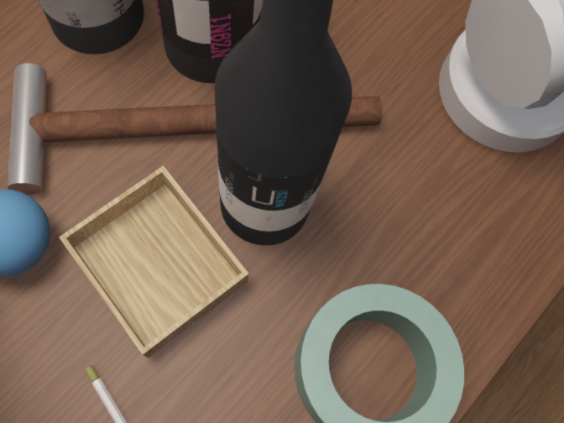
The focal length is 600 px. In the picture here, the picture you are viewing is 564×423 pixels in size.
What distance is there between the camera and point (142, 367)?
45.3 centimetres

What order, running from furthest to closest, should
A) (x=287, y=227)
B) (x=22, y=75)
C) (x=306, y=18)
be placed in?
(x=22, y=75), (x=287, y=227), (x=306, y=18)

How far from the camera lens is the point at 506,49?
452 millimetres

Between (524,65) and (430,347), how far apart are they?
21.5 cm

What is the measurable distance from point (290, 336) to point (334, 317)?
5.6 cm

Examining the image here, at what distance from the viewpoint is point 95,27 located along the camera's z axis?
0.501m

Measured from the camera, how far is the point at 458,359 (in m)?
0.427

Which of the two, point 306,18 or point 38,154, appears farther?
point 38,154

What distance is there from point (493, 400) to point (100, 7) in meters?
0.984

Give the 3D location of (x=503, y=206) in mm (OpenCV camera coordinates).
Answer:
(189, -5, 520)

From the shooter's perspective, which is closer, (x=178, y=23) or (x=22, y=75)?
(x=178, y=23)

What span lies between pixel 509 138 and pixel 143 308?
0.332m

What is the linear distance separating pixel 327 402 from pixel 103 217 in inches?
8.71

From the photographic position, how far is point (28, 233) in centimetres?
42.4

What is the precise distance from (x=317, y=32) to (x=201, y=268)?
0.865ft

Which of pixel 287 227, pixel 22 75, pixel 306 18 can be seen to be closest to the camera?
pixel 306 18

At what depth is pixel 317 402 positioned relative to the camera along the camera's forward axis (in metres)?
0.409

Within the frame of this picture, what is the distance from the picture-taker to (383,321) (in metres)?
0.471

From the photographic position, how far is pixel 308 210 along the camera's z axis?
45.3 cm

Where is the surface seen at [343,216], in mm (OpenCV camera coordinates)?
(52, 4, 506)

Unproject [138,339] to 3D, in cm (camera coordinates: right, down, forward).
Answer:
(-10.5, 9.3, 42.9)

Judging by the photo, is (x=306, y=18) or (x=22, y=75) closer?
(x=306, y=18)

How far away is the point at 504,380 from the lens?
1.137 metres
